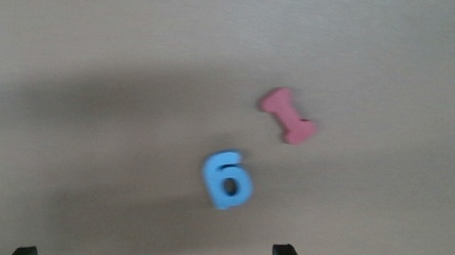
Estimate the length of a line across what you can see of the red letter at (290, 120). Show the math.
Actual size ≈ 3.4 cm
Edges: (270, 92), (305, 140)
Size in pixels = sqrt((305 - 270)^2 + (140 - 92)^2) = 59 px
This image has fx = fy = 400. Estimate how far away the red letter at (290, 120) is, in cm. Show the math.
Distance from the camera = focal length * actual size / size in pixels = 400 * 3.4 / 59 = 23.1 cm
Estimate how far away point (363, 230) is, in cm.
23.8
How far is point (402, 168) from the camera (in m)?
0.231
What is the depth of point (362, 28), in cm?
22.1
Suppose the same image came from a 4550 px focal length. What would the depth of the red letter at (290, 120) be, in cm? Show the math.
Distance from the camera = focal length * actual size / size in pixels = 4550 * 3.4 / 59 = 262.2 cm
